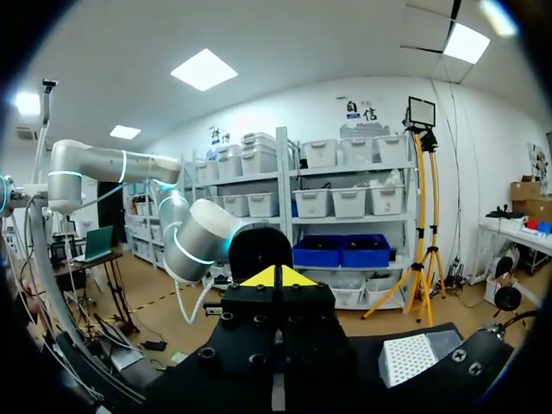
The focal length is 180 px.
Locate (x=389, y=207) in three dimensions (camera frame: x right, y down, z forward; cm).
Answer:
(85.8, 4.6, 124.2)

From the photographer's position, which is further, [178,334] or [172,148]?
[172,148]

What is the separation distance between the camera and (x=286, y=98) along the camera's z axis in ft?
7.041

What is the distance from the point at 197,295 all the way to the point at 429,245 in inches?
110.95

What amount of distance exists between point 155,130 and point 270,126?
2.529m

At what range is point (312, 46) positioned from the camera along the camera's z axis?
1319 millimetres

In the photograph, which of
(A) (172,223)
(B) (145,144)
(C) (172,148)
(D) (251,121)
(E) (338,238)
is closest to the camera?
(A) (172,223)

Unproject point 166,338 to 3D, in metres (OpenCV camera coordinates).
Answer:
(-0.975, 1.175, 0.988)

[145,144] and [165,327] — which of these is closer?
[165,327]

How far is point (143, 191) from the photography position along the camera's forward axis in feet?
8.626

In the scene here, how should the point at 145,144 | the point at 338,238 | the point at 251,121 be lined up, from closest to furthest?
the point at 338,238, the point at 251,121, the point at 145,144

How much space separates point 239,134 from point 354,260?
213.9 cm

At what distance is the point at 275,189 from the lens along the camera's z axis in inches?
84.86

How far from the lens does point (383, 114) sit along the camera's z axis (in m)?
1.698

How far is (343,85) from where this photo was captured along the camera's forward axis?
185.7 centimetres

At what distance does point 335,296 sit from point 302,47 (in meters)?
2.403

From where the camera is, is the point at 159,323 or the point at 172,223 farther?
the point at 159,323

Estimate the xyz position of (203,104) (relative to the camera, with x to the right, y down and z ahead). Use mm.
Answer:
(-1170, -1493, 2355)

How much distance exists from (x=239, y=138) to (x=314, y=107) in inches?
43.72

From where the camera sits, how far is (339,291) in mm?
1360

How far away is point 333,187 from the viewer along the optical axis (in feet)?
6.192

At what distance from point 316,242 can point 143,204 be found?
307.4 centimetres

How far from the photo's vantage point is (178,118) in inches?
103.44
